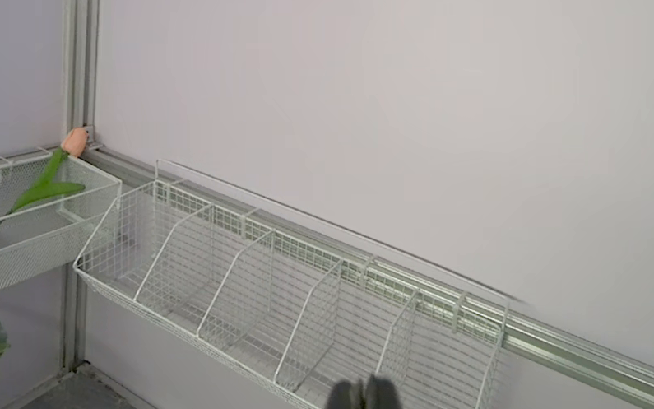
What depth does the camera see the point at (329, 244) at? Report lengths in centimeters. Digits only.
78.3
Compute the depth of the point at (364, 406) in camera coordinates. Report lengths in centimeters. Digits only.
9.2
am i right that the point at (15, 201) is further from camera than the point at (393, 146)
yes
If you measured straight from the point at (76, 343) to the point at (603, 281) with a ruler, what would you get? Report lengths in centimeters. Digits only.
93.0
